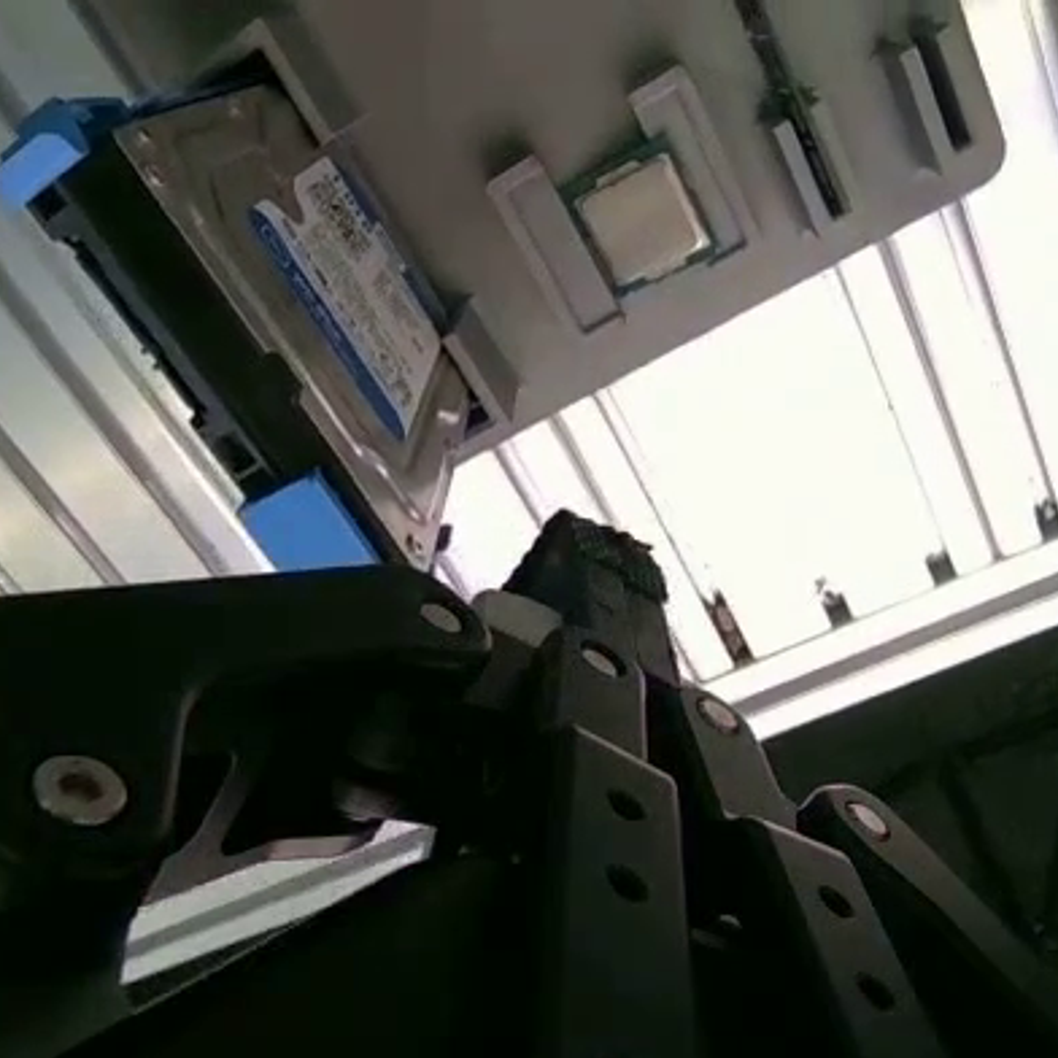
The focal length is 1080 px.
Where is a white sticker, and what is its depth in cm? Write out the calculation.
Location: (338, 255)
Endpoints: (294, 192), (425, 390)
Apparent size = √((425 − 294)² + (390 − 192)²) = 237 px
Physical size ≈ 5.7 cm
Distance from the camera = focal length × physical size ÷ apparent size = 1080 × 5.7 ÷ 237 = 26.0 cm
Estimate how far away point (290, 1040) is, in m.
0.067
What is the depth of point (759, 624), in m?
0.409
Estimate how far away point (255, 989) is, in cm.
7.0
